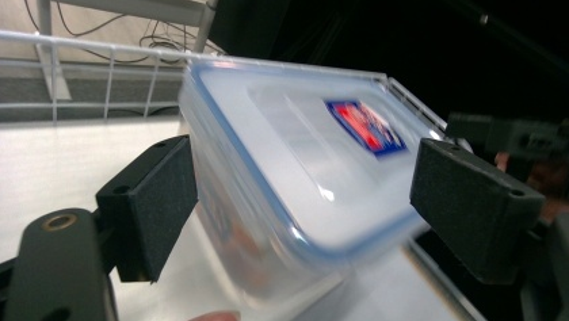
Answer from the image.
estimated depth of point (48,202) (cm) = 31.8
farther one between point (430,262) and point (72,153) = point (430,262)
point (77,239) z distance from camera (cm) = 6.1
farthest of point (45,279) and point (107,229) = point (107,229)
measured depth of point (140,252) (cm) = 7.5
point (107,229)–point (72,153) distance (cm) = 37.6
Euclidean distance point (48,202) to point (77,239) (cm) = 33.7
